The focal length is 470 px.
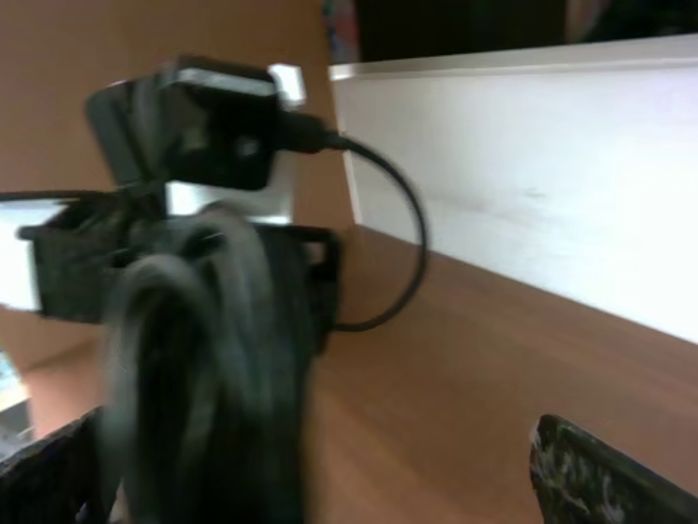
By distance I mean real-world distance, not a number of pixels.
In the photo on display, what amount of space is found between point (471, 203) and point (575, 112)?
0.26 meters

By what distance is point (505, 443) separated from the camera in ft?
1.85

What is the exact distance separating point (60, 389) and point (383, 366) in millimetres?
552

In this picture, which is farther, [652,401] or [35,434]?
[35,434]

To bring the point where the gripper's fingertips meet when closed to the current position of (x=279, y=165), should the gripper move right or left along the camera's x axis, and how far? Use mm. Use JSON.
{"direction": "left", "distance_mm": 25}

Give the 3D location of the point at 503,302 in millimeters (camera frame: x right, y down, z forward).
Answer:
(267, 69, 827)

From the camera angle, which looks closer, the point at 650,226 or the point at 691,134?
the point at 691,134

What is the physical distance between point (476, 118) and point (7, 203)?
2.368ft

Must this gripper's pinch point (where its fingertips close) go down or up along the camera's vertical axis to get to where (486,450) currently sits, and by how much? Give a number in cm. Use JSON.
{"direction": "down", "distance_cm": 18.7}

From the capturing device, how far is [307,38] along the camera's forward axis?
101.7 cm

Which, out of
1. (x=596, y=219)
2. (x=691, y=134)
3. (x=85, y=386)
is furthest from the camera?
(x=85, y=386)

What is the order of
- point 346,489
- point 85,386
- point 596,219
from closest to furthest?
1. point 346,489
2. point 596,219
3. point 85,386

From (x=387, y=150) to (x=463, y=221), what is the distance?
241mm

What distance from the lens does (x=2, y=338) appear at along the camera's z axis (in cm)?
82.3

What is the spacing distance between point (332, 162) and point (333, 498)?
2.614 ft

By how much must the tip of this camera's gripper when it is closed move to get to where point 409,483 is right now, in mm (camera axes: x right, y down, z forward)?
(71, 215, 439)

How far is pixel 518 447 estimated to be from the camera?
0.56m

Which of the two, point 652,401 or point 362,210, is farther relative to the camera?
point 362,210

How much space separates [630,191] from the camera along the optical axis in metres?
0.66

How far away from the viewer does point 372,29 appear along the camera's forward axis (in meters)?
1.08

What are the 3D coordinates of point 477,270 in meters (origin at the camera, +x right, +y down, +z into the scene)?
(0.252, 0.015, 0.937)

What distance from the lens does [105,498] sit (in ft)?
0.31

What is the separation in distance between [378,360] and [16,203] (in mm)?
548

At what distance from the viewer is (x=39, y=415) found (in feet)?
2.40

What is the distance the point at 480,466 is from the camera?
54.3 cm

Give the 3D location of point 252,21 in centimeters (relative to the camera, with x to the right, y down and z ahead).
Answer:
(-19.5, -48.4, 93.7)

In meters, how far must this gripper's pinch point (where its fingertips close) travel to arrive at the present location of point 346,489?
0.50
